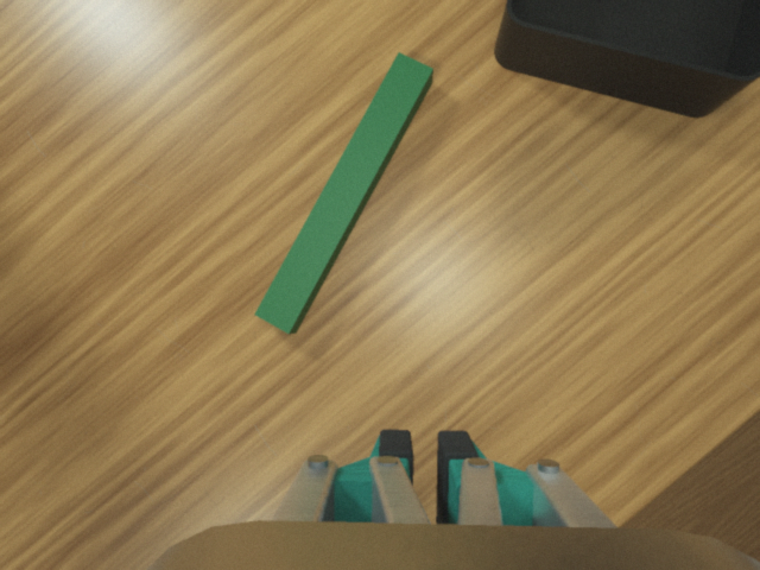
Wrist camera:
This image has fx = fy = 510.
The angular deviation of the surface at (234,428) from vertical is 90 degrees.
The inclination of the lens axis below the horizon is 83 degrees.
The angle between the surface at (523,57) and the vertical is 0 degrees.
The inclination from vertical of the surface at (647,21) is 90 degrees.
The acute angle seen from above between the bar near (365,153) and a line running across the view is 62 degrees.
